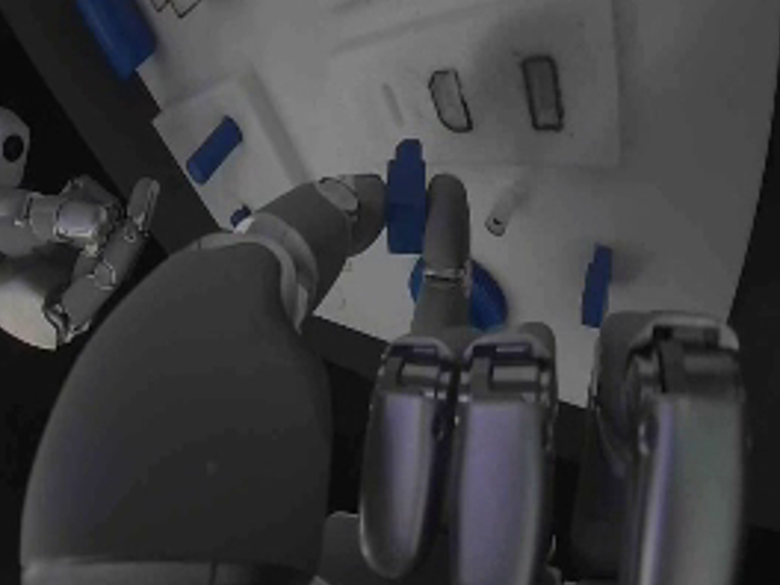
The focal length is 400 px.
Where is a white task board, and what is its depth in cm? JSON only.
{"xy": [385, 81], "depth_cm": 15.6}
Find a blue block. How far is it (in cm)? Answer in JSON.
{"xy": [107, 7], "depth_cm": 20.4}
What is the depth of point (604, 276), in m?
0.15
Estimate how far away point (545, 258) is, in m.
0.18
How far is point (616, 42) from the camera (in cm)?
10.0
